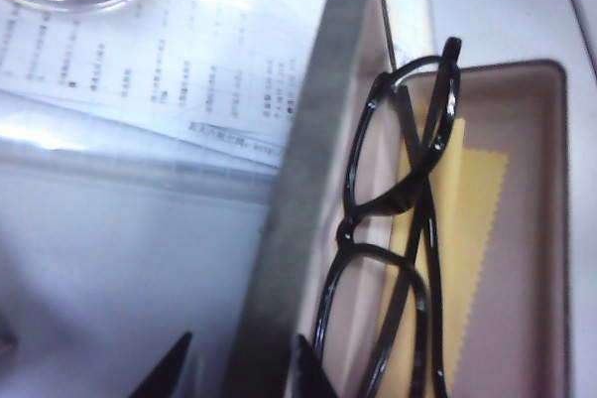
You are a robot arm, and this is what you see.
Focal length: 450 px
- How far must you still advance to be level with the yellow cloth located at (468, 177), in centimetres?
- 8.9 centimetres
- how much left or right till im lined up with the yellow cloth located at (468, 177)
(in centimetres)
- right by 8.0 centimetres
